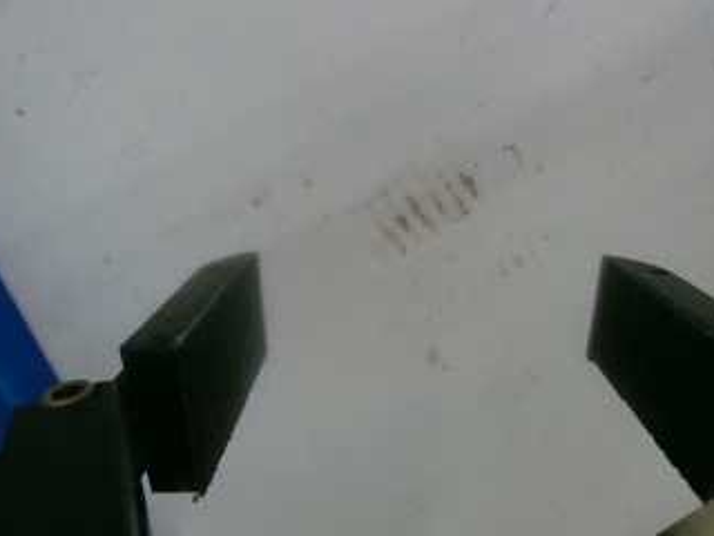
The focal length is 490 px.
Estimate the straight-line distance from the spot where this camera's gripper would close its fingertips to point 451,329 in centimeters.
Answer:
17.8

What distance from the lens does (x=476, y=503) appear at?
0.923ft

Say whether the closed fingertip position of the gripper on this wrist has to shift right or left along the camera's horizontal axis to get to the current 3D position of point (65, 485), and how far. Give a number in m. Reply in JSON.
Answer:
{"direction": "left", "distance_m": 0.047}

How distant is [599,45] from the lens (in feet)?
0.933

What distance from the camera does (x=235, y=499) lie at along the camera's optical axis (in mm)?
285

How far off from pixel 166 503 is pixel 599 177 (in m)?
0.319

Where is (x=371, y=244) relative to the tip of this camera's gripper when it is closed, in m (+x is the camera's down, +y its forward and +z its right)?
(-0.021, 0.172, -0.006)

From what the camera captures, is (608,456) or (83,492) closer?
(83,492)

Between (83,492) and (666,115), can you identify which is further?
(666,115)

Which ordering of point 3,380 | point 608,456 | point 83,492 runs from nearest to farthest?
point 83,492
point 3,380
point 608,456

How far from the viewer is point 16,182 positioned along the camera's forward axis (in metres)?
0.291

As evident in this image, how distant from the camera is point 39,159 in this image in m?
0.291

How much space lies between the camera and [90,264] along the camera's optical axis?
28.9 centimetres

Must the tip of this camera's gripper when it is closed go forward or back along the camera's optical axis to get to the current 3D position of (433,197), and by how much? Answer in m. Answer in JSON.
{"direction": "forward", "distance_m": 0.172}

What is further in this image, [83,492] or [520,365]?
[520,365]

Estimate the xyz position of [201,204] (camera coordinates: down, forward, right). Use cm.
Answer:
(-3.7, 28.8, -9.0)

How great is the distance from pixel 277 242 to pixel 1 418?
6.20 inches

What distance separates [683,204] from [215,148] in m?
0.282

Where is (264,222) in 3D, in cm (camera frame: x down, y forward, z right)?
(-2.7, 28.7, -5.4)

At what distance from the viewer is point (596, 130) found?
283 millimetres

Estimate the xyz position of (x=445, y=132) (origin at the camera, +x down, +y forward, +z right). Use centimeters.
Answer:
(-8.0, 28.6, 5.3)

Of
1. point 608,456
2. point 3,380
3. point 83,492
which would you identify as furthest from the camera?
point 608,456

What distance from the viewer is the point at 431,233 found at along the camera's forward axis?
0.285 metres

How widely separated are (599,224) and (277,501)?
251 millimetres

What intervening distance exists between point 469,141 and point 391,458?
0.632ft

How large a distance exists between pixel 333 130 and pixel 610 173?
0.167m

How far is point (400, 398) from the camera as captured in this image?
283 millimetres
